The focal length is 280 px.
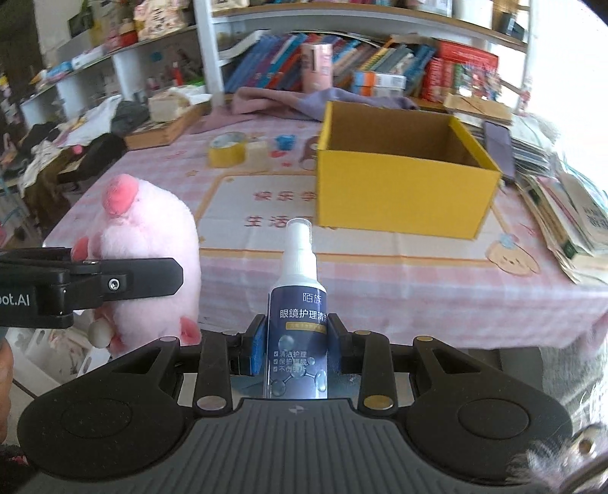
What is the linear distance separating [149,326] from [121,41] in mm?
1092

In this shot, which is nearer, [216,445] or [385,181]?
[216,445]

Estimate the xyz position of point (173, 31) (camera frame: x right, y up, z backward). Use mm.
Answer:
(-363, 663, -598)

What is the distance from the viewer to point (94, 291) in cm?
9.0

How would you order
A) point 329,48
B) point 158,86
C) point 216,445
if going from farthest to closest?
1. point 158,86
2. point 329,48
3. point 216,445

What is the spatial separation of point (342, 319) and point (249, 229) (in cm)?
18.6

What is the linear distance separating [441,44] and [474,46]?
0.877 ft

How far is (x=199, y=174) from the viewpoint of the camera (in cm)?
52.8

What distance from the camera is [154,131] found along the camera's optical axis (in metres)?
0.631

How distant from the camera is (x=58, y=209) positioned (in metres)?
0.677

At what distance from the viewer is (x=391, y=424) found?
4.8cm

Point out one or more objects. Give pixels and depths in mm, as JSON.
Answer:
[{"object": "wooden tray", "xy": [167, 122], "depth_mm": 657}, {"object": "dark blue spray bottle", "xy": [298, 331], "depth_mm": 117}, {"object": "cream block", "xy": [258, 150], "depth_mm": 480}, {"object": "box", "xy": [402, 190], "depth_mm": 331}, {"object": "yellow tape roll", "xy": [227, 149], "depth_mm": 512}]

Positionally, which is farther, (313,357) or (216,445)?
(313,357)

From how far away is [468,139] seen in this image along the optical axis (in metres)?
0.374

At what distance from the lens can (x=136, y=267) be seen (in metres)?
0.110

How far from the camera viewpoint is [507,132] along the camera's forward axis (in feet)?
1.581

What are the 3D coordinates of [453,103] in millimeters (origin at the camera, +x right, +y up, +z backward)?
(408, 384, -570)

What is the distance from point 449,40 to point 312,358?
3.636 feet
